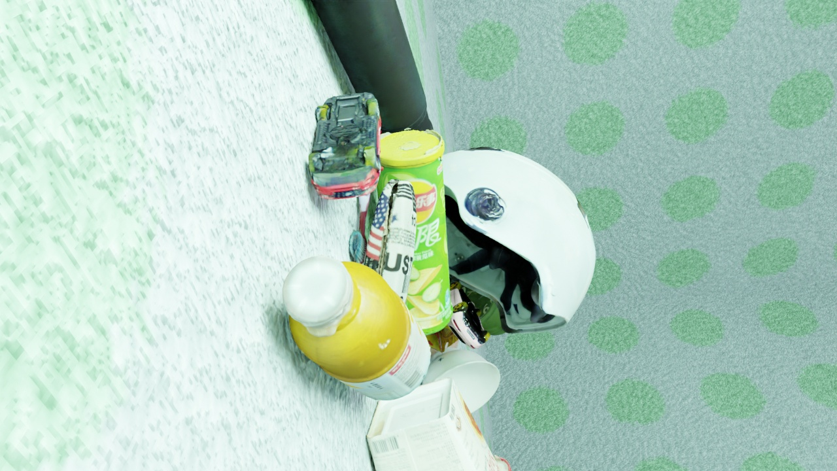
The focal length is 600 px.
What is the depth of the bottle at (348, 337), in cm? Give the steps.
Edges: (294, 266), (416, 387)
Real size across the view ≈ 11.3 cm
Size in pixels = sqrt((416 - 294)^2 + (387 - 266)^2) = 172 px
Depth = focal length * real size / size in pixels = 600 * 11.3 / 172 = 39.4 cm
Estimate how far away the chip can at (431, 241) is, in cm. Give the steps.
Edges: (415, 129), (426, 334)
Real size across the view ≈ 21.5 cm
Size in pixels = sqrt((426 - 415)^2 + (334 - 129)^2) = 205 px
Depth = focal length * real size / size in pixels = 600 * 21.5 / 205 = 62.9 cm
